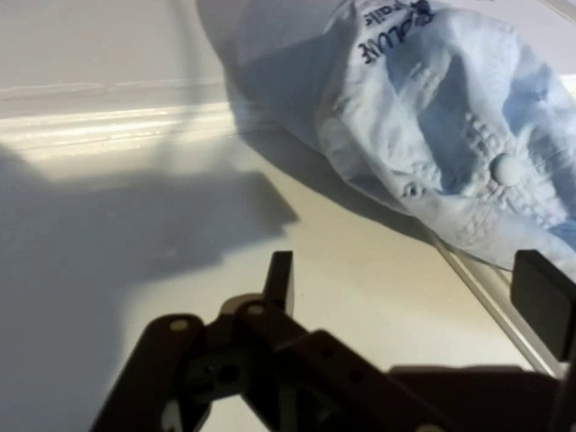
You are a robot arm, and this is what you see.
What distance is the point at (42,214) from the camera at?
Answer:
About 19.6 centimetres
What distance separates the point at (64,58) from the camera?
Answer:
About 24.3 centimetres
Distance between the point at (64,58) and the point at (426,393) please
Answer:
About 24.5 centimetres
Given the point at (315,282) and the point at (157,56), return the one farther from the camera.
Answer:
The point at (157,56)
